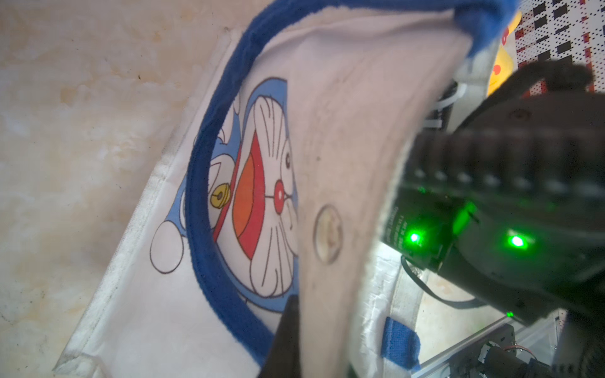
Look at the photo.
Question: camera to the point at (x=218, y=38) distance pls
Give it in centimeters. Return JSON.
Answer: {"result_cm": 29.0}

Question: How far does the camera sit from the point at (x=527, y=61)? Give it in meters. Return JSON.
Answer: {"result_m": 0.570}

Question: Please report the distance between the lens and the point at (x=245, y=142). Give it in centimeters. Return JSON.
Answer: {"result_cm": 14.4}

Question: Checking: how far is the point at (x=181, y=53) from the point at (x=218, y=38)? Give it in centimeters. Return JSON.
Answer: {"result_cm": 5.4}

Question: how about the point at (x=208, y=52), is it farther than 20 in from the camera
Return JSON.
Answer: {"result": false}

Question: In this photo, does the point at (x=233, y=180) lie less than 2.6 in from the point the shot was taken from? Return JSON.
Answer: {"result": false}

